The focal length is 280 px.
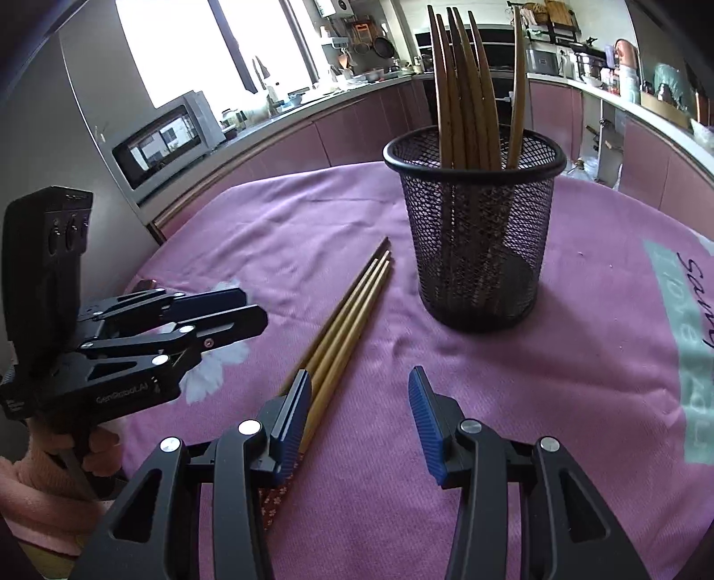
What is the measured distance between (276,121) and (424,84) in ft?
5.124

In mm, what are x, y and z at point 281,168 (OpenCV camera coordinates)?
(-254, -463, 799)

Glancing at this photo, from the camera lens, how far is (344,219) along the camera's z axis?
26.0 cm

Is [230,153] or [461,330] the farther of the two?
[230,153]

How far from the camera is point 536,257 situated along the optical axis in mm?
111

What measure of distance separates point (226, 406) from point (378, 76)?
2251 mm

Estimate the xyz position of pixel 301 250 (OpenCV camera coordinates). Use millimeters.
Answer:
(-52, -53, 245)

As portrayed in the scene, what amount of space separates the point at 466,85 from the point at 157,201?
0.663 m

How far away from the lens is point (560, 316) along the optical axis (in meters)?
0.130

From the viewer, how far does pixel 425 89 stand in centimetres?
154.9

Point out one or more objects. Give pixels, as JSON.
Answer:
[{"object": "mesh holder", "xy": [477, 232]}]

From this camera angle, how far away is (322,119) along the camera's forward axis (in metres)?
0.907

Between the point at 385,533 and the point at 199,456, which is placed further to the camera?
the point at 385,533

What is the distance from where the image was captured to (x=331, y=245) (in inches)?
9.29

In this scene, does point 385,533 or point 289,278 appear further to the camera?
point 289,278

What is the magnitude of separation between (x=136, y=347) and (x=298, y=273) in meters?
0.149

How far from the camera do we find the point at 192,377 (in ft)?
0.589

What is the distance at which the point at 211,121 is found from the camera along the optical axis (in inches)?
27.19
